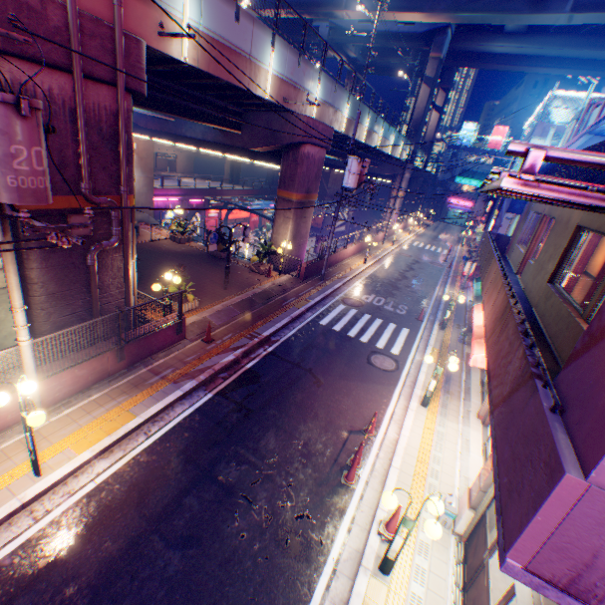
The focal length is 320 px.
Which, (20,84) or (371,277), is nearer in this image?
(20,84)

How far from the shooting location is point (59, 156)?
25.9ft

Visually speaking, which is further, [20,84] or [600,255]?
[600,255]

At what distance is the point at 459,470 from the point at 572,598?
7.19 m

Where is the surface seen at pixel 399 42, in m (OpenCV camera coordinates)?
(12.78, -34.38, 41.42)

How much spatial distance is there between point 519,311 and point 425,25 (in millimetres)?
49116

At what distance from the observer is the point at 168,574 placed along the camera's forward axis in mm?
5974

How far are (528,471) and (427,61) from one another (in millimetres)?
51985

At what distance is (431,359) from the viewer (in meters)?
10.6

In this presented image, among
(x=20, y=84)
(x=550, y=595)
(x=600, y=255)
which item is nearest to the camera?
(x=550, y=595)

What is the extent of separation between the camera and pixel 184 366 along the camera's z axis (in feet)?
35.9

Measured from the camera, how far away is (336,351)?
14.0m

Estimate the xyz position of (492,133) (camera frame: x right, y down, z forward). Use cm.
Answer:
(3986, -3550, 6581)

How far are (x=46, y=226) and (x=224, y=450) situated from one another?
650 cm

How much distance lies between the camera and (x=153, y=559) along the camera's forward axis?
20.1 ft

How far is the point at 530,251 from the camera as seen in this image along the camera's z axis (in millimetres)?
12758

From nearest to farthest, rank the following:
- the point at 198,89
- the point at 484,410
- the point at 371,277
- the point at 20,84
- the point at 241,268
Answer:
the point at 20,84
the point at 484,410
the point at 198,89
the point at 241,268
the point at 371,277

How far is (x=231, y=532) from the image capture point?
678 cm

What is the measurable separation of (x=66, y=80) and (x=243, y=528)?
432 inches

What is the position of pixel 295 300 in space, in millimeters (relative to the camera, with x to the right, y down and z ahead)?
(-379, -121, 17536)

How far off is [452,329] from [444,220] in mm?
64165

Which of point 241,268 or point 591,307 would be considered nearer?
point 591,307

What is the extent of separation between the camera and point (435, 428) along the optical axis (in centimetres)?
1044
